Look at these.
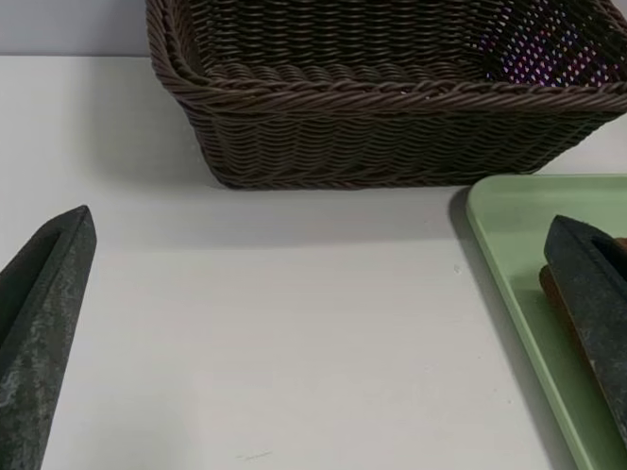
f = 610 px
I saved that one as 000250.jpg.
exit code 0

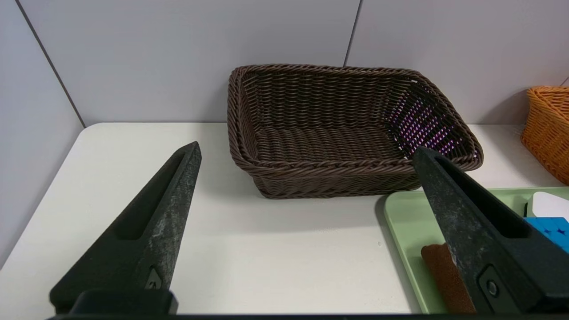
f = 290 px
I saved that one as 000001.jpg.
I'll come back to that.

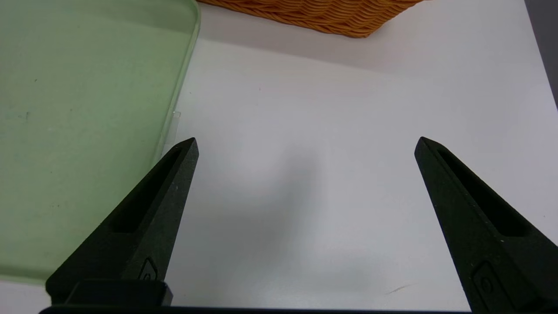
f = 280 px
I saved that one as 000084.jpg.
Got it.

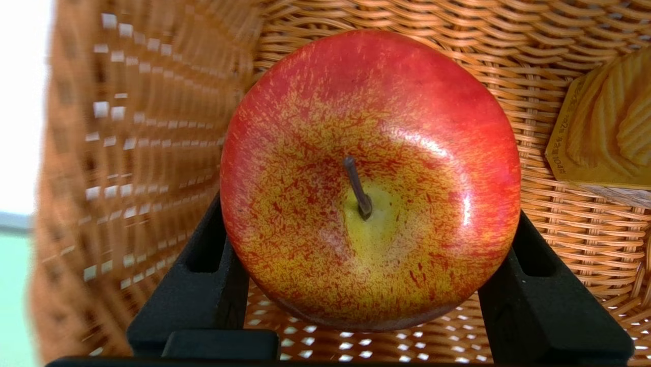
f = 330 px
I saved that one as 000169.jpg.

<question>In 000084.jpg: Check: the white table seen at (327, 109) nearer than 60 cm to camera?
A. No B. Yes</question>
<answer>B</answer>
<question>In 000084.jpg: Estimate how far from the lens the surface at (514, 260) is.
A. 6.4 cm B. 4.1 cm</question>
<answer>A</answer>
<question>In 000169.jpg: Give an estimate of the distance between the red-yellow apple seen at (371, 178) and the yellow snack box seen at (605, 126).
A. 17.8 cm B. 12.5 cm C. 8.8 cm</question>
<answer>B</answer>
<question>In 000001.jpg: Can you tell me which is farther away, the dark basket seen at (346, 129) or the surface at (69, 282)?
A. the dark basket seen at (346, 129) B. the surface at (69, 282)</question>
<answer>A</answer>
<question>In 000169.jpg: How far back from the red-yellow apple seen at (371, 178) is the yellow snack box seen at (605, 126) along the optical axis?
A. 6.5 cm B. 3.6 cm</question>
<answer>A</answer>
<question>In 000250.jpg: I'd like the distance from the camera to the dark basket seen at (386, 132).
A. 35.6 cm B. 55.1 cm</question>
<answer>A</answer>
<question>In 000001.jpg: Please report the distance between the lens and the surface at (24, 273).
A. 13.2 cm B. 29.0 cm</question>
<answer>B</answer>
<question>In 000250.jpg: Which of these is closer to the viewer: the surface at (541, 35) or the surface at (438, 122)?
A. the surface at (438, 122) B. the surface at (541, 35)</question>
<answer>A</answer>
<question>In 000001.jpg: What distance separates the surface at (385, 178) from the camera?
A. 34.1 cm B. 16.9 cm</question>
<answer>A</answer>
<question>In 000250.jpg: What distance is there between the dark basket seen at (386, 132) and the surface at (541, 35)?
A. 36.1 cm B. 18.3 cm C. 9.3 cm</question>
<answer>B</answer>
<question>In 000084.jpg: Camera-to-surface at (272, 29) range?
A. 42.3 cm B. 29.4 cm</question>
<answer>B</answer>
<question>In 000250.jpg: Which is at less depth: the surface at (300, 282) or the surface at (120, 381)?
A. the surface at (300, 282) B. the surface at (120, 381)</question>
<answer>B</answer>
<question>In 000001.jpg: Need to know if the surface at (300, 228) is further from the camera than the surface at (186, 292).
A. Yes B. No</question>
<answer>A</answer>
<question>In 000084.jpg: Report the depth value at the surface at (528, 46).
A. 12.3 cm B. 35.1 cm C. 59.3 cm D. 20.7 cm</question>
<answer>B</answer>
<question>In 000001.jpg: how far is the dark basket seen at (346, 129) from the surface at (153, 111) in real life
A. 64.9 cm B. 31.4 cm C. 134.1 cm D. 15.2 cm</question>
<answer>B</answer>
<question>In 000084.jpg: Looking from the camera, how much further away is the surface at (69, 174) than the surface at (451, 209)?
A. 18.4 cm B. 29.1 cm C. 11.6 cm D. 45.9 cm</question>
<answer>C</answer>
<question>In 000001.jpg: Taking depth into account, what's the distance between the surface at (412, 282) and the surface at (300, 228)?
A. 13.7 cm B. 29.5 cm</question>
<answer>A</answer>
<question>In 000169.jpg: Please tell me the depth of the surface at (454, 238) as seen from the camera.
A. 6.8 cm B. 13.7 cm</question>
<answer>A</answer>
